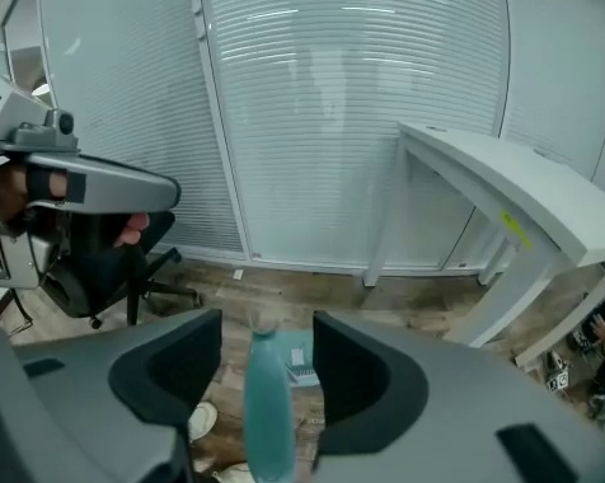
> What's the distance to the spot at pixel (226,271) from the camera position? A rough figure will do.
About 1042 mm
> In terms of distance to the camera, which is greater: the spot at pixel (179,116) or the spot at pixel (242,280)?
The spot at pixel (242,280)
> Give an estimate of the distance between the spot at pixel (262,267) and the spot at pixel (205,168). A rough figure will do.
About 613 mm
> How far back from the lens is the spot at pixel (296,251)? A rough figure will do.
About 989 mm
